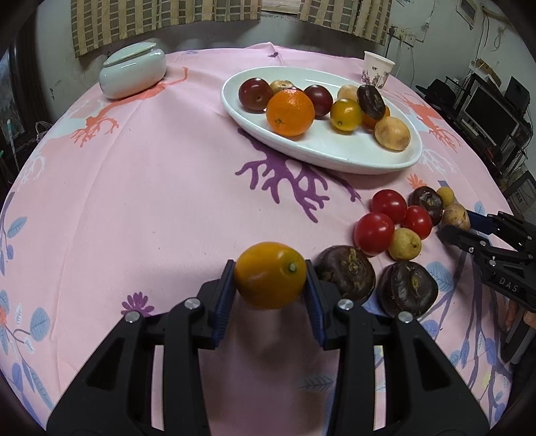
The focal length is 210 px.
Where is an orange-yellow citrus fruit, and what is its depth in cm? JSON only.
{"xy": [270, 275], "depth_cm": 9.6}
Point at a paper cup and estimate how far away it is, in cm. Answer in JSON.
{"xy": [377, 69], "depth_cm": 30.3}
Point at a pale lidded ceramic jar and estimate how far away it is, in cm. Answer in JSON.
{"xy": [133, 69], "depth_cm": 22.2}
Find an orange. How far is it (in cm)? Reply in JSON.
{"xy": [290, 111], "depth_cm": 16.5}
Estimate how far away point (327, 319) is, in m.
0.072
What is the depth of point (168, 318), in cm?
6.5
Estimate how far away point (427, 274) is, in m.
0.109
